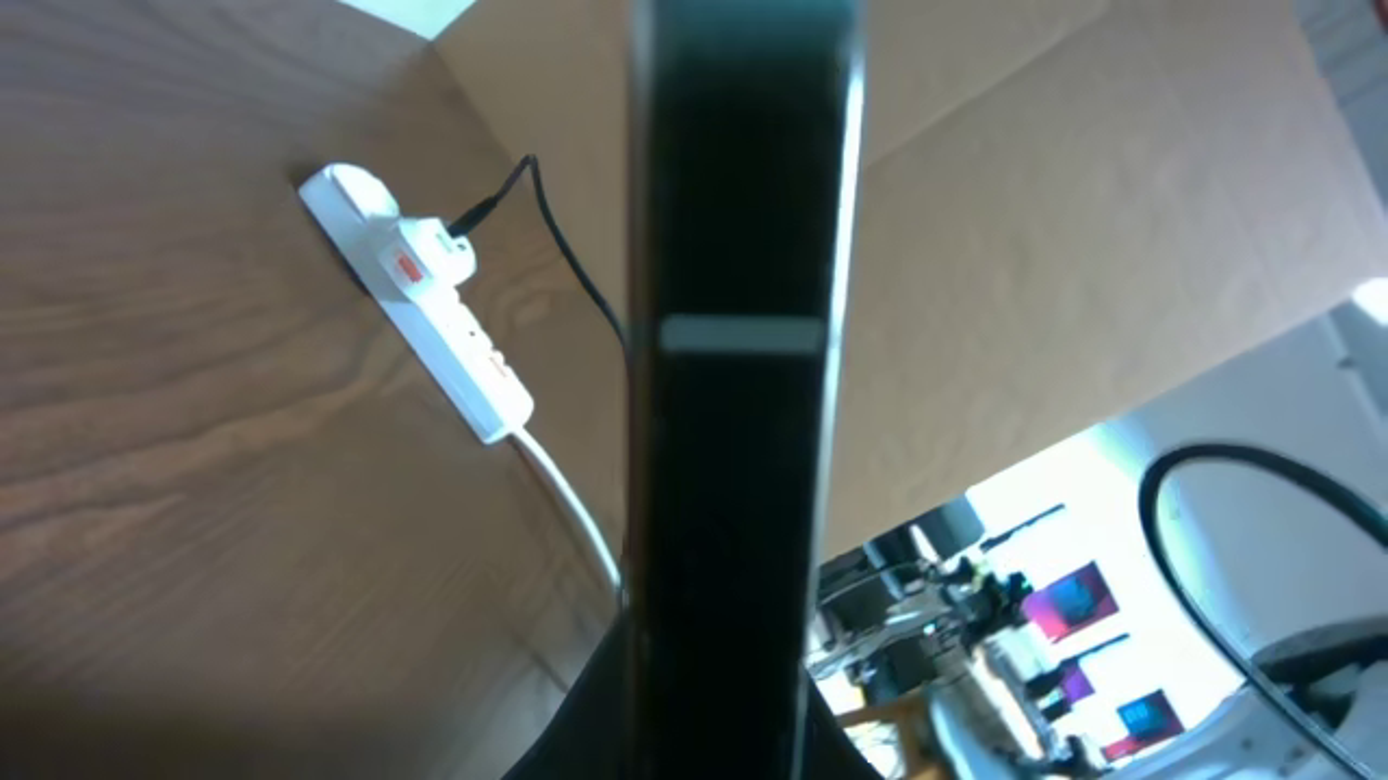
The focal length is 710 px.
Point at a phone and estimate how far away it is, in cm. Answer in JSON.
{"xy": [738, 217], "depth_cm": 4.6}
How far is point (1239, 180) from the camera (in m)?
0.74
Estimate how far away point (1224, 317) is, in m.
0.77
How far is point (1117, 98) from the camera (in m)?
0.73
